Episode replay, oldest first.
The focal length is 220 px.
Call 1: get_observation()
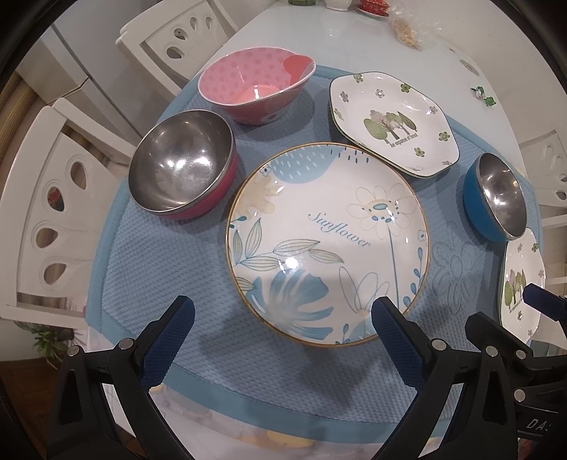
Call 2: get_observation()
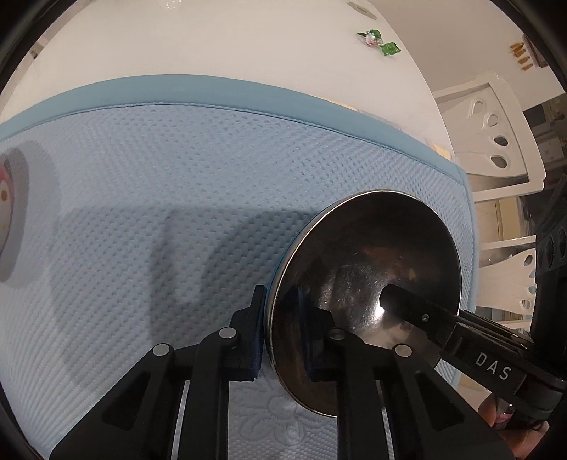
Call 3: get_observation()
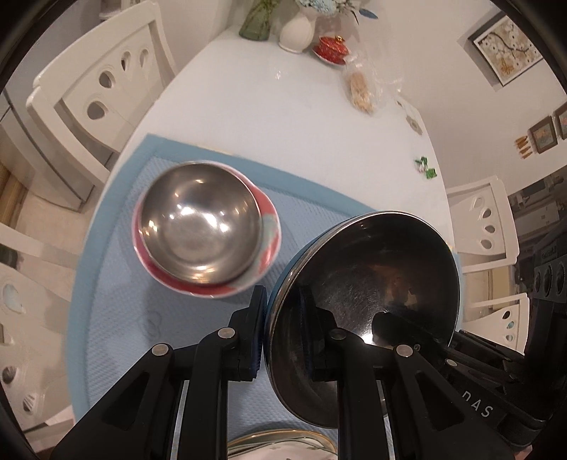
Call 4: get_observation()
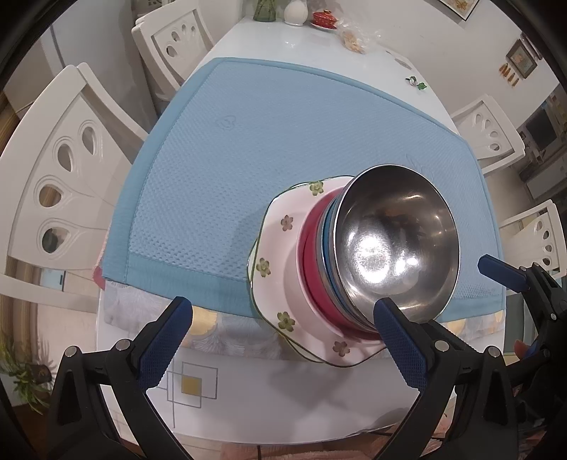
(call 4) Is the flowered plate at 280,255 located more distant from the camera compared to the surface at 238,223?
No.

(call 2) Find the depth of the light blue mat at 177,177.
128mm or so.

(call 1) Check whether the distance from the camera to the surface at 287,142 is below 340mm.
Yes.

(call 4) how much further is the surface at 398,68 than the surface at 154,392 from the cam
Looks like 370mm.

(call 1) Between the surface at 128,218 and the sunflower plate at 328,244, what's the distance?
~260mm

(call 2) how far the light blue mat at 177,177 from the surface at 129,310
It's about 93mm.

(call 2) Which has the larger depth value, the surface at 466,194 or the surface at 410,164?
Farther: the surface at 466,194

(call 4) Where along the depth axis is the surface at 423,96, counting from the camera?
482mm from the camera.

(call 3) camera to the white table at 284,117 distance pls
It's roughly 357mm from the lens.

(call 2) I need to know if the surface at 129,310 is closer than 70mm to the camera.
No.

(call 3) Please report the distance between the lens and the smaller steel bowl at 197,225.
Looks like 210mm.

